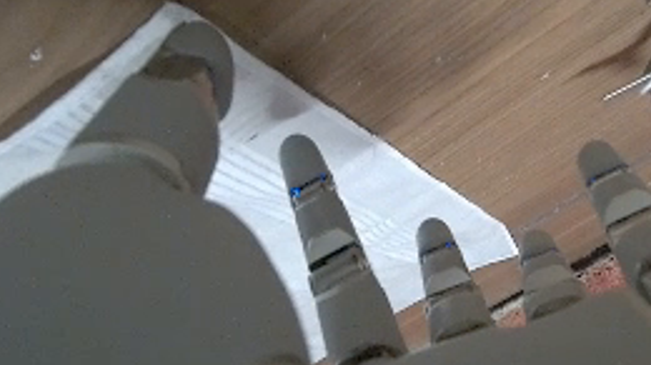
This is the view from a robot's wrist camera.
Need to know if pixel (416, 211) is further from the camera than pixel (416, 21). Yep
Please report the distance between the lens and pixel (311, 11). Report lengths in metres. Just the number. 0.172
I need to know: is pixel (346, 96) nearer the camera than pixel (441, 108) is? Yep
Depth to pixel (479, 243), please. Report lengths in metres. Just the number. 0.439
Please report the distance between the lens and pixel (542, 103). Report lengths in metres. Just the number. 0.279
